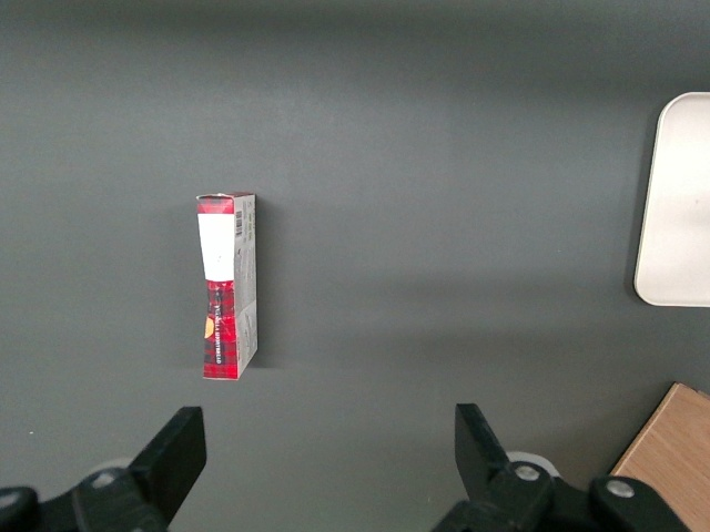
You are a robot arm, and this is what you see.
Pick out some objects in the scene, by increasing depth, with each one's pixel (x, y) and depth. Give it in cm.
- red and white box: [226, 222], 43.4 cm
- brown wooden block: [671, 452], 54.0 cm
- white tray: [673, 262], 54.6 cm

